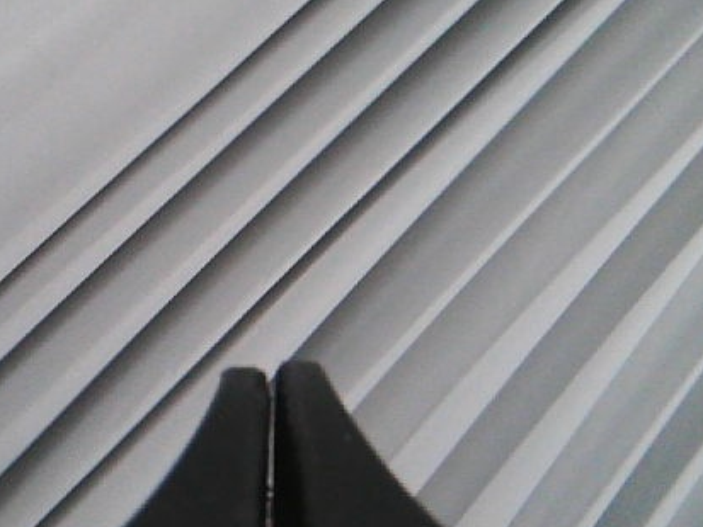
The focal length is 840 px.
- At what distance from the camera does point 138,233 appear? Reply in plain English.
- 32.1 inches from the camera.
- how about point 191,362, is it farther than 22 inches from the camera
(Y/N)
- Y
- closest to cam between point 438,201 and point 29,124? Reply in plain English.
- Point 29,124 is nearer.
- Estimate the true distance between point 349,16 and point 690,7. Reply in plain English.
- That's roughly 19.5 inches.
